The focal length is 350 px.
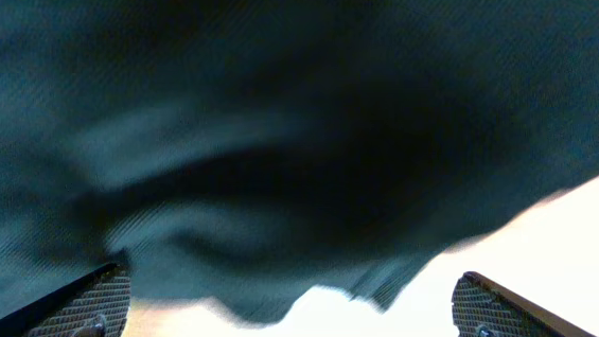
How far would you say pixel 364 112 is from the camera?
0.076 m

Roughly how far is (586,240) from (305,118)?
0.091 m

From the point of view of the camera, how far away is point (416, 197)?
8.8 centimetres

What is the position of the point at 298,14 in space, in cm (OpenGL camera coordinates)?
(0.0, 3.0, -6.5)

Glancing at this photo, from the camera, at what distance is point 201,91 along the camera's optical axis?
0.072 metres

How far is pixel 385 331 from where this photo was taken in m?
0.132

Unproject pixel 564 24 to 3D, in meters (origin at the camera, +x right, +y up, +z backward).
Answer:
(0.051, 0.028, -0.066)

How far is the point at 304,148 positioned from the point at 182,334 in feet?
0.332

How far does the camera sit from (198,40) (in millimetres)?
66

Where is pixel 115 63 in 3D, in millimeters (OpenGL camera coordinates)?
(-37, 21, -67)

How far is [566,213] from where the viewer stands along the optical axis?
9.5 cm

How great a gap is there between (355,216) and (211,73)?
5.0 centimetres

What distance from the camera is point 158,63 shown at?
6.8 centimetres

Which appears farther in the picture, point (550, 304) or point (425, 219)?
point (550, 304)

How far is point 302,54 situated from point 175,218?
53 millimetres

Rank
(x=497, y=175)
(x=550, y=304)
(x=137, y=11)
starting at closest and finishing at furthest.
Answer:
(x=137, y=11)
(x=497, y=175)
(x=550, y=304)

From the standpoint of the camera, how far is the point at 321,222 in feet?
0.301

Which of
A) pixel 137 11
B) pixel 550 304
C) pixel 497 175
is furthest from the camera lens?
pixel 550 304

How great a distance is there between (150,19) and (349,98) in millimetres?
43

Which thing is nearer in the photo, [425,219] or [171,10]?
[171,10]

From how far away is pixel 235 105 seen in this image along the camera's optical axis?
74 mm

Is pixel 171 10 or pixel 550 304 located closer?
pixel 171 10

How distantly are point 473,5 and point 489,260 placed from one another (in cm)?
7.7
